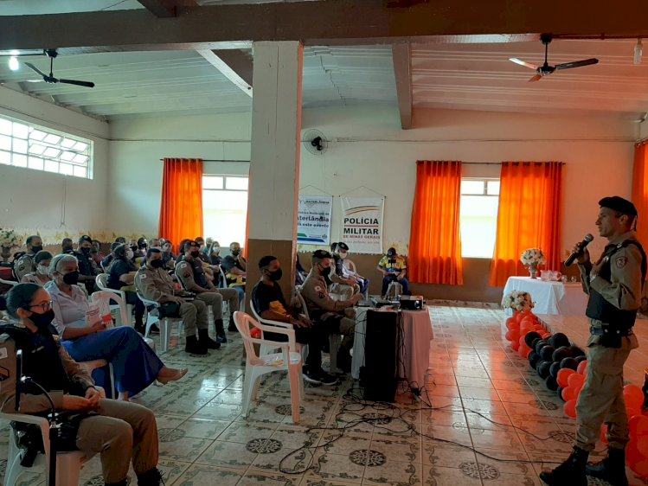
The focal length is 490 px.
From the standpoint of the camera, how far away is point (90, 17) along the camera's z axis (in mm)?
4893

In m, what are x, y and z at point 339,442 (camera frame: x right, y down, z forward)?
(0.09, 1.21, 2.95)

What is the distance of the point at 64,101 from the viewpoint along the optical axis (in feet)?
29.7

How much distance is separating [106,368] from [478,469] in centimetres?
237

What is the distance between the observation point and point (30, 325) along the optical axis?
7.16 feet

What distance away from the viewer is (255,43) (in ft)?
15.1

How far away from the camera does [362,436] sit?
9.99 feet

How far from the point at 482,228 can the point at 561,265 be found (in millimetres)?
1530

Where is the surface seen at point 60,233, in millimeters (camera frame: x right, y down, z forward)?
(-4992, -189, 9223)

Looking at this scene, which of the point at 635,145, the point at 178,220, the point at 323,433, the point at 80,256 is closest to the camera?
the point at 323,433

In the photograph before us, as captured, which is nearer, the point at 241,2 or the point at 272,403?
the point at 272,403

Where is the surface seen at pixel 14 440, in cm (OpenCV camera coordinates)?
(-131, 84, 206)

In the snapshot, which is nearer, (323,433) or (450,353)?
(323,433)

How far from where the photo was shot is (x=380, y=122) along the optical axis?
9.39 metres

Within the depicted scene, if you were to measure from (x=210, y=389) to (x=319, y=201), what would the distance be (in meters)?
6.17

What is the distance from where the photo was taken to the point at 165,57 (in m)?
6.80

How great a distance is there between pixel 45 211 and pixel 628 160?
34.4 feet

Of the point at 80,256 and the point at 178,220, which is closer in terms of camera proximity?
the point at 80,256

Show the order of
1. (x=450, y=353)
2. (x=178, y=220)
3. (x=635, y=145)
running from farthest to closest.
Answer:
1. (x=178, y=220)
2. (x=635, y=145)
3. (x=450, y=353)

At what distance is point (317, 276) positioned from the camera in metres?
4.50

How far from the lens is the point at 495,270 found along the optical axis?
8.91m

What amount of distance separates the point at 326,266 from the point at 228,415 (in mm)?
1714

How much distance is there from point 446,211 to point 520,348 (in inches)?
170
